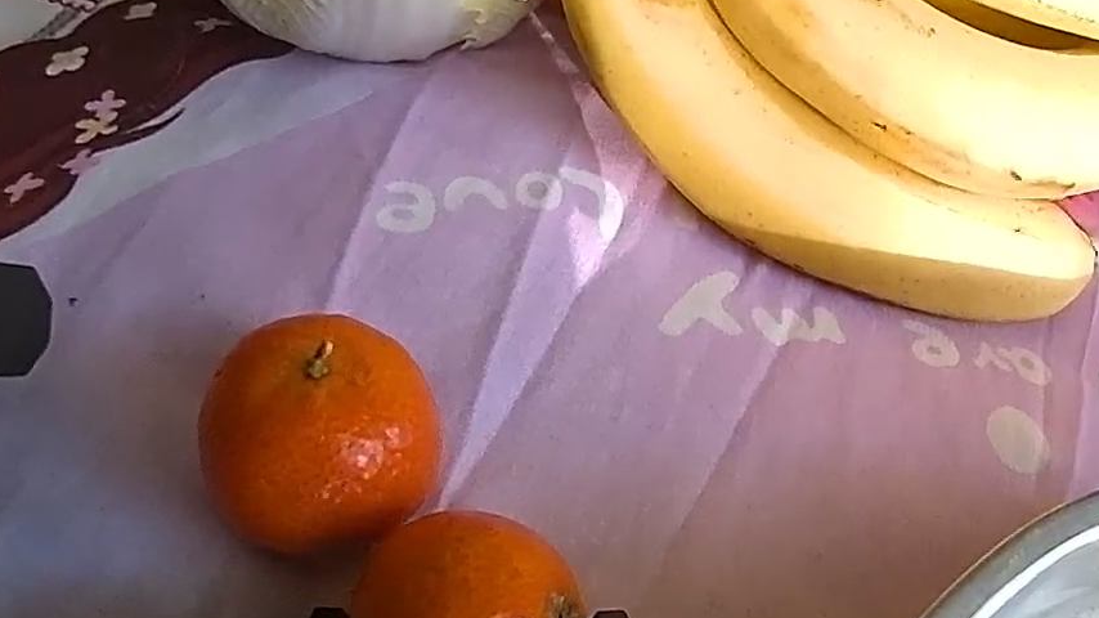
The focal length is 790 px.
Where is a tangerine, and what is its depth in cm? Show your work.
Pixel: (319, 417)
Endpoints: (200, 457), (435, 404)
Apparent span = √((435 - 200)² + (457 - 404)²) = 241 px
Real span ≈ 3.8 cm
Distance from the camera = focal length × real span / apparent span = 790 × 3.8 / 241 = 12.5 cm
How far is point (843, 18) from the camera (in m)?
0.134
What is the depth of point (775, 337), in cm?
16.3
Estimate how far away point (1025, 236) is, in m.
0.158
